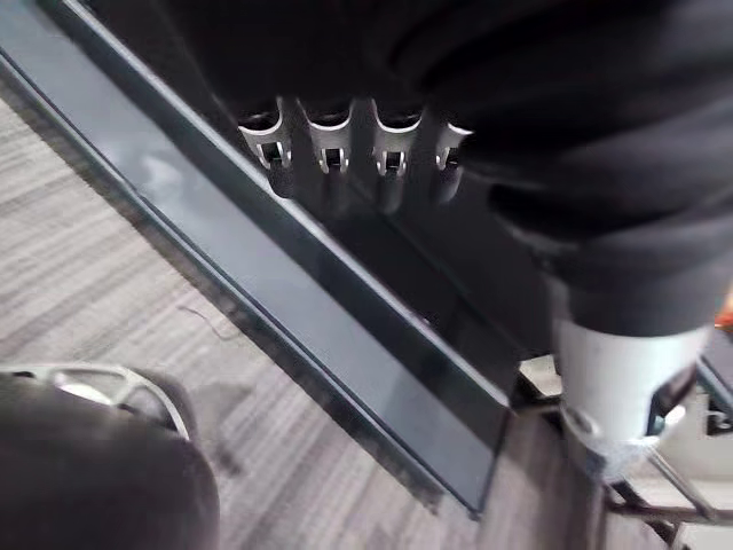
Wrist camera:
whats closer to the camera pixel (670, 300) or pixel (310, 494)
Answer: pixel (670, 300)
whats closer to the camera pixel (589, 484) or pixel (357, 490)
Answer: pixel (357, 490)
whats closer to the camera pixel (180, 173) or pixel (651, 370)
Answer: pixel (651, 370)
